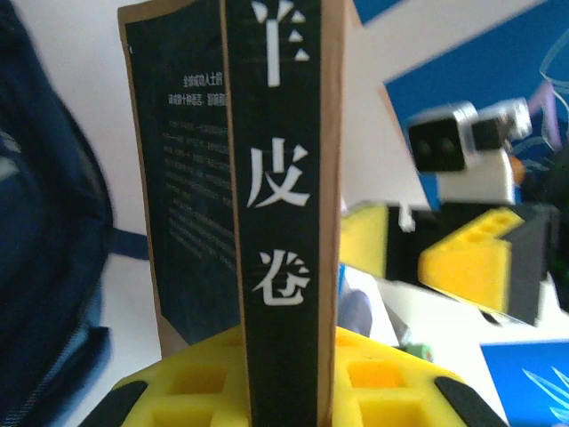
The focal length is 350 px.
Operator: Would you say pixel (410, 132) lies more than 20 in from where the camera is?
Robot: no
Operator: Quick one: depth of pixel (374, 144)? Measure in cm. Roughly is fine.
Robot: I'd say 69 cm.
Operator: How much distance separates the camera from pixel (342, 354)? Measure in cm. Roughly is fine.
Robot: Its depth is about 7 cm.
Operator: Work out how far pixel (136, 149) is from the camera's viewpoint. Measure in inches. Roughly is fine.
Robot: Pixel (136, 149) sits about 14 in away.
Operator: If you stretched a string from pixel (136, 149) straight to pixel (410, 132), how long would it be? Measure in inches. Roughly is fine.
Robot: Close to 10 in.
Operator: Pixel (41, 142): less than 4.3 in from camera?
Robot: no
